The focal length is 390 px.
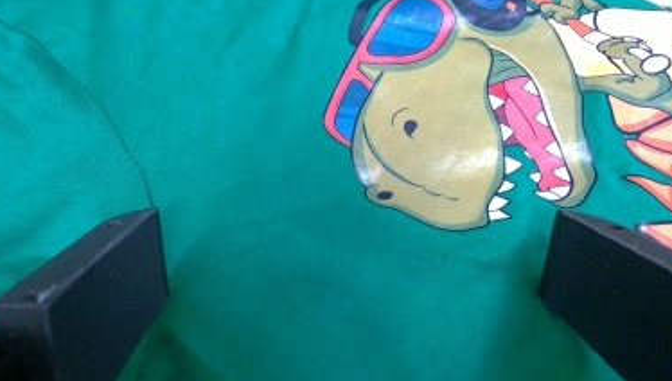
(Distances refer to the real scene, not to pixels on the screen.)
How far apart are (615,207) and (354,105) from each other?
0.253 feet

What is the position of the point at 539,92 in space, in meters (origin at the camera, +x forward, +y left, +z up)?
(0.127, -0.065, 0.031)

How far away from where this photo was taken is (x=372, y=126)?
118 millimetres

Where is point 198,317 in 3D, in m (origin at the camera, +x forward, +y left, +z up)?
(0.090, 0.032, -0.030)

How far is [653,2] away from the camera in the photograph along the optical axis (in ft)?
0.487

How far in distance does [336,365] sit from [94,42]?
128mm

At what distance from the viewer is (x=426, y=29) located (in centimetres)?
13.9

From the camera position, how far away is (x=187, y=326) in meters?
0.089

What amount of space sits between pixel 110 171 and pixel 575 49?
153mm

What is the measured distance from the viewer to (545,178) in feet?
0.365

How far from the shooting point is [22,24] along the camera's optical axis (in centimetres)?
12.9

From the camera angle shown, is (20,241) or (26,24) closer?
(20,241)

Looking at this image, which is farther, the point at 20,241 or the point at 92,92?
the point at 92,92

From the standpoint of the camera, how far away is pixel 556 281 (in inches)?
3.28

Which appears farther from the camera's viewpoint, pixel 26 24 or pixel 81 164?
pixel 26 24

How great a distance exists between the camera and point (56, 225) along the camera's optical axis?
93 millimetres

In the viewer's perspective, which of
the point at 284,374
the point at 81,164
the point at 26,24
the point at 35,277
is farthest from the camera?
the point at 26,24

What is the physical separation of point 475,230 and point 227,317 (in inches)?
2.60

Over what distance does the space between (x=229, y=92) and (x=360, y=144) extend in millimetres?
45

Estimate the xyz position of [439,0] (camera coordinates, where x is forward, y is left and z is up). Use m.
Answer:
(0.146, -0.038, 0.070)

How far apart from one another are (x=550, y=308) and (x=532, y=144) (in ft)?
0.159

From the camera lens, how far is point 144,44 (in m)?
0.129

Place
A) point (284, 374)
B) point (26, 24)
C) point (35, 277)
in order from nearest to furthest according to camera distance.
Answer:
point (35, 277) → point (284, 374) → point (26, 24)
